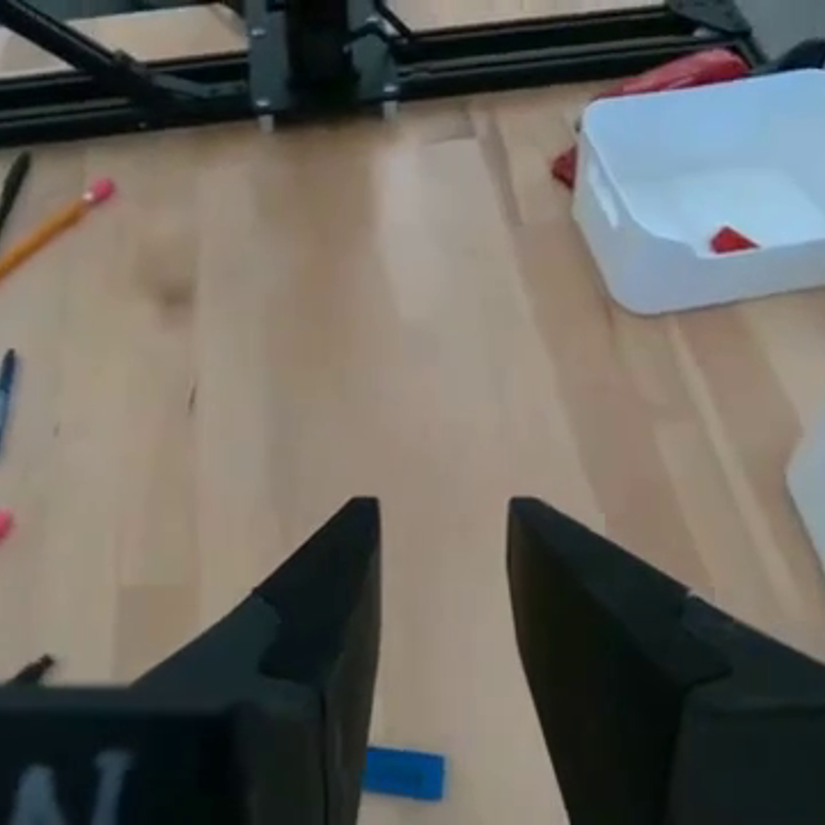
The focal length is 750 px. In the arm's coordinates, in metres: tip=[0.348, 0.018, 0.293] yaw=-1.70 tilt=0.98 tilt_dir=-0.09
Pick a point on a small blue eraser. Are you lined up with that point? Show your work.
Small blue eraser: at (404, 771)
Going straight down, the gripper lands at: (420, 811)
Offset right in the picture ~ -0.007 m
Offset up in the picture ~ 0.016 m
Picture right, in the arm's axes = (cos(yaw), sin(yaw)) = (cos(-1.70), sin(-1.70)) = (-0.129, -0.992)
Picture up, in the arm's axes = (-sin(yaw), cos(yaw)) = (0.992, -0.129)
Move = offset right * picture right + offset up * picture up = -0.007 * (-0.129, -0.992) + 0.016 * (0.992, -0.129) = (0.017, 0.005) m
Goal = tip + move = (0.348, 0.018) + (0.017, 0.005) = (0.365, 0.023) m
Distance to move = sqrt(0.017**2 + 0.005**2) = 0.018 m
Lined up (within 0.02 m)? 0.018 < 0.02, so yes
